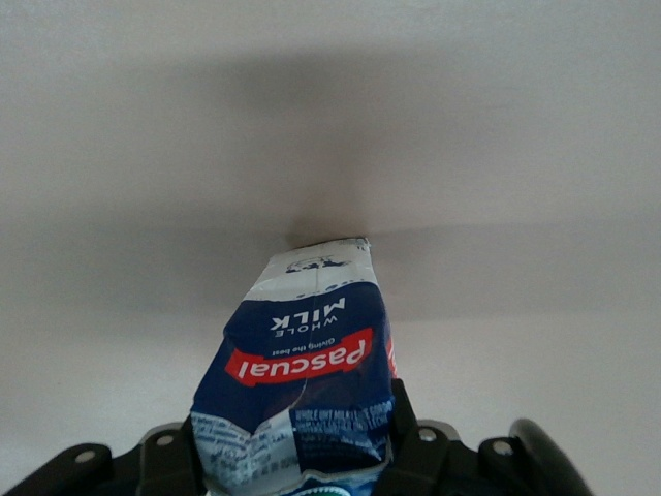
Pick the farther one: the carton near <306, 357> or the spot at pixel <25, 299>. The spot at pixel <25, 299>.
camera to the spot at pixel <464, 44> distance pls
Use cm. 22.4 centimetres.
Are the camera and the spot at pixel <48, 310> separated by more than 20 centimetres? Yes or no? Yes.
In this photo, does the spot at pixel <628, 204> lie less than 14 centimetres from the point the shot was taken from? Yes or no? No.
Given 40 centimetres, is the spot at pixel <145, 179> nearer the camera than that? Yes or no? Yes.
Which is at a greater distance from the camera, the spot at pixel <288, 79> or the spot at pixel <170, 227>? The spot at pixel <170, 227>.
